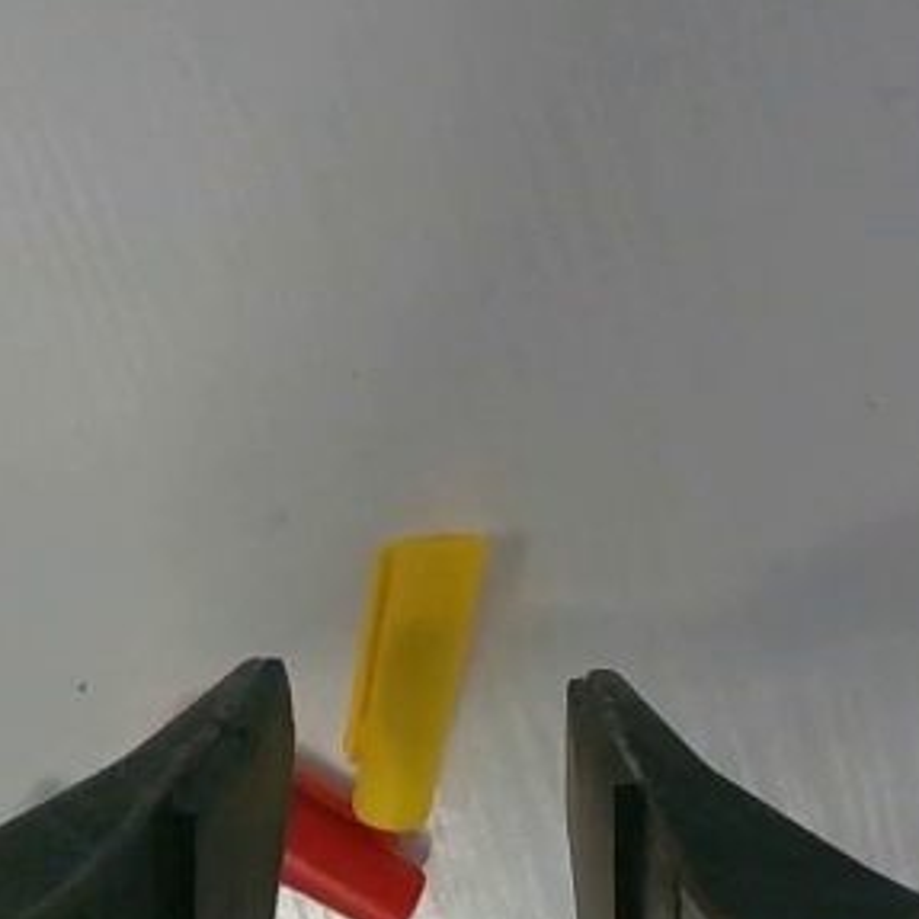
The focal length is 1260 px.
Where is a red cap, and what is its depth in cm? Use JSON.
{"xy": [344, 866], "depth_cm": 17.4}
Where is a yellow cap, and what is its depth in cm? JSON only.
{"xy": [430, 577], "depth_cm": 16.8}
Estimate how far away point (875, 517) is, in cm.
17.3
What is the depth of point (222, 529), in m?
0.174
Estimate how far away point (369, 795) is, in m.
0.174
